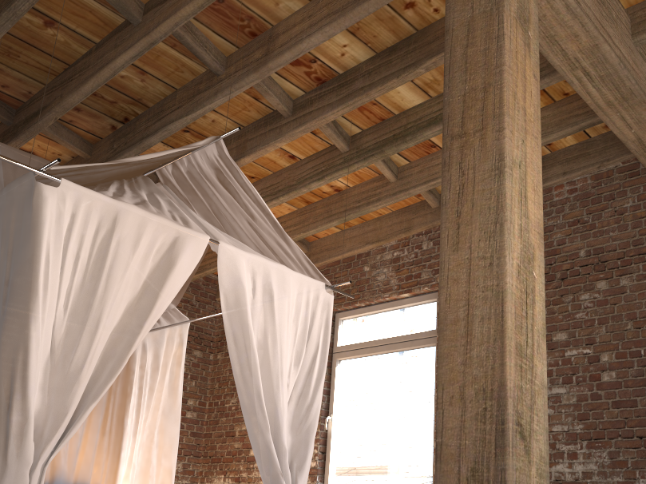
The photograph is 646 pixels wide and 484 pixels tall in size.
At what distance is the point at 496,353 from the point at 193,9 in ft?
8.53

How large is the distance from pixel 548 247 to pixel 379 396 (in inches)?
78.0

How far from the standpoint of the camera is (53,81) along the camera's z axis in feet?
16.3

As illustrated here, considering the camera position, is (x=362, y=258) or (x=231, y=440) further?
(x=231, y=440)

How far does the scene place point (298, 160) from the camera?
5.77 metres

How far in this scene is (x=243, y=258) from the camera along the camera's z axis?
12.4ft

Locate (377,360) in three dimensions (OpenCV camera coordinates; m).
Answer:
(0.49, 1.07, 6.26)

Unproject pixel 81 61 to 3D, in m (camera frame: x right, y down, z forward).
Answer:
(-1.51, -1.13, 4.72)

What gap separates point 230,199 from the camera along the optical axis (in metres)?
4.16

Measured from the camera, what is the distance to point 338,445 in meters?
6.25

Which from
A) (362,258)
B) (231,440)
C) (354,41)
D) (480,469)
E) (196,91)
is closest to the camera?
(480,469)

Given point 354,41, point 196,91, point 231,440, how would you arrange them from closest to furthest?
1. point 354,41
2. point 196,91
3. point 231,440

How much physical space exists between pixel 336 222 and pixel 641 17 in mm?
2974

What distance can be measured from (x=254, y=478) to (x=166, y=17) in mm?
4438

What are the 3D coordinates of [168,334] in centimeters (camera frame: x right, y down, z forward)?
(-115, 70, 538)

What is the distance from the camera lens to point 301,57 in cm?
463

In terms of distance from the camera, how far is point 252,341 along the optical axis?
367 cm

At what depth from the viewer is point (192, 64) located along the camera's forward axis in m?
4.76

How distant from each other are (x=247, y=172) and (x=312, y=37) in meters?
2.07

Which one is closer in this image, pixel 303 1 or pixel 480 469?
pixel 480 469

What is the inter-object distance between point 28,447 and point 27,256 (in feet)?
2.51

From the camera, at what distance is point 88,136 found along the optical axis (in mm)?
5606
